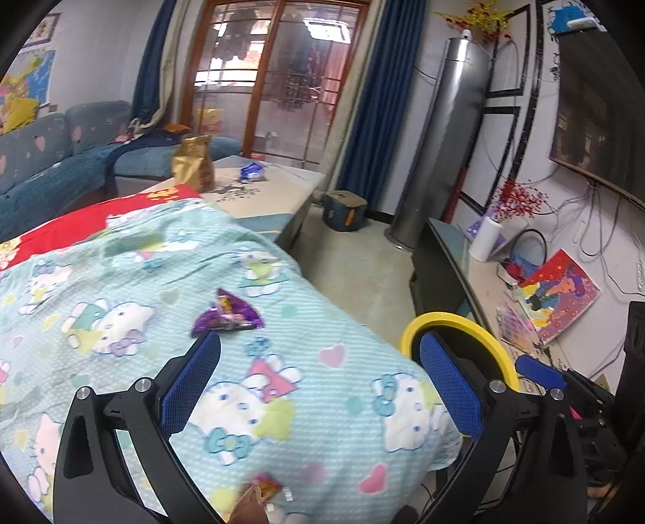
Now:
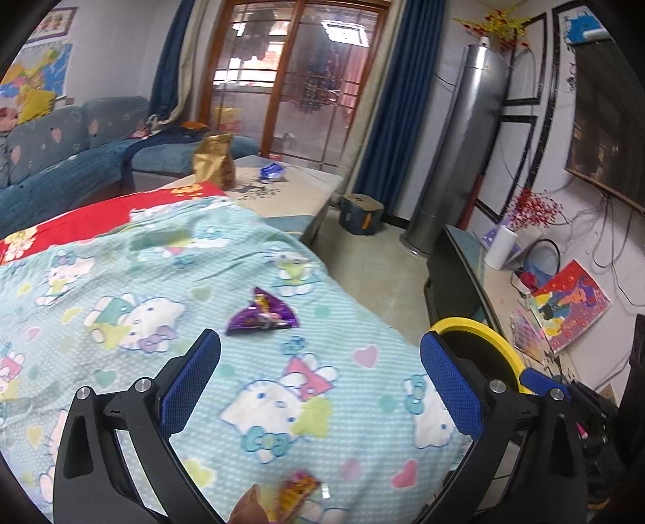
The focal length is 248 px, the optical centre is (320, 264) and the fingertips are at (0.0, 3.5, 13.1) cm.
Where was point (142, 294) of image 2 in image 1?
[114, 300]
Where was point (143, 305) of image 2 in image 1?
[115, 310]
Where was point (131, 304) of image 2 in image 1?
[104, 309]
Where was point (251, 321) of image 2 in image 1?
[214, 323]
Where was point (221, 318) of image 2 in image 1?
[187, 320]
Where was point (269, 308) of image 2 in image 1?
[233, 309]
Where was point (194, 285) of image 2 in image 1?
[163, 289]
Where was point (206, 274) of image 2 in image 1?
[174, 277]
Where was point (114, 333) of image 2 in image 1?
[88, 339]
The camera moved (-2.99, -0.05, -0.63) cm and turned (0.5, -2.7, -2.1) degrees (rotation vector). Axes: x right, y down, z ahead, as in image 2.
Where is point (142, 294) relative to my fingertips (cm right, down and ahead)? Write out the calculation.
In image 1: (114, 300)
Lens distortion: too large to triangulate
Depth ≈ 24.8 cm
Right of the camera ≈ -22.1 cm
Down from the camera ≈ 3.8 cm
Offset = (right, down, depth) - fingertips = (-22.1, 3.8, 24.8) - (0.0, 3.5, 13.1) = (-22.1, 0.3, 11.7) cm
Between the fingers? no
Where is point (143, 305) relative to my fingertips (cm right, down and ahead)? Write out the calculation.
In image 1: (115, 310)
Lens distortion: too large to triangulate
Depth ≈ 23.8 cm
Right of the camera ≈ -21.2 cm
Down from the camera ≈ 4.9 cm
Offset = (right, down, depth) - fingertips = (-21.2, 4.9, 23.8) - (0.0, 3.5, 13.1) = (-21.2, 1.4, 10.7) cm
Between the fingers? no
